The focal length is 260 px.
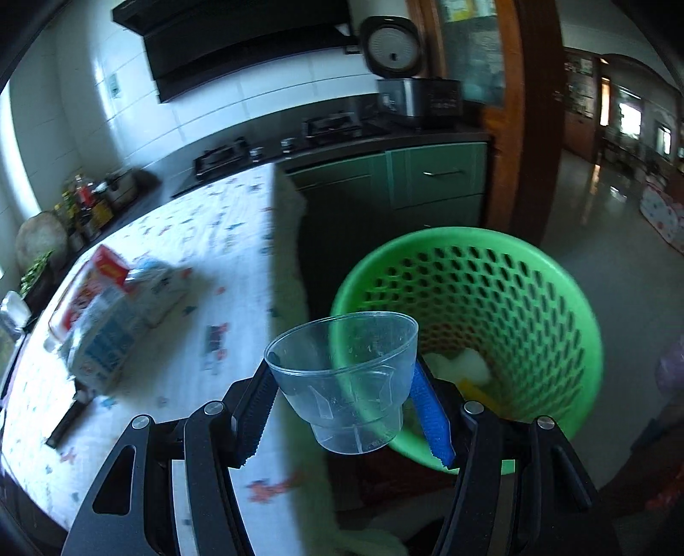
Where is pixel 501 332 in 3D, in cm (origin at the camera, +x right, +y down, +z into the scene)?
(23.7, 6.1, 33.5)

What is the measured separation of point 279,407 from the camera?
0.549ft

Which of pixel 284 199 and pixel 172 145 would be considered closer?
pixel 284 199

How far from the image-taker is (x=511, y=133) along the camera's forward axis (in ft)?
2.04

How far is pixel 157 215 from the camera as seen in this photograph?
54.8 centimetres

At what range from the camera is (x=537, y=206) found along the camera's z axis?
0.80 metres

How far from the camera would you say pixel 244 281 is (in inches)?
10.65

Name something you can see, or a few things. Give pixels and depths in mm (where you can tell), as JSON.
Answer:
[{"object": "white-and-blue carton", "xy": [107, 338]}, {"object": "red-topped pack", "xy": [107, 265]}, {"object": "clear plastic cup", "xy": [346, 381]}, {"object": "green perforated plastic basket", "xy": [513, 308], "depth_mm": 302}]

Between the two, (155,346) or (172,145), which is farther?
(172,145)

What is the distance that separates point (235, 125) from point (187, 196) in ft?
2.10

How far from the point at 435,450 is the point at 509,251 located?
0.29 meters

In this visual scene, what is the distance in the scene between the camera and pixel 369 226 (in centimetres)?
87.8

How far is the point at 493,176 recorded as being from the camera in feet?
2.65

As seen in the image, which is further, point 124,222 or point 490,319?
point 124,222

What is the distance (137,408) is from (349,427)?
21.8 centimetres

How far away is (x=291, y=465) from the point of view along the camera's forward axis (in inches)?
5.39

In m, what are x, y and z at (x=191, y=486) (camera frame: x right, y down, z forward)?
(-0.036, 0.046, 0.042)

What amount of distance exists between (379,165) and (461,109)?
37.9cm
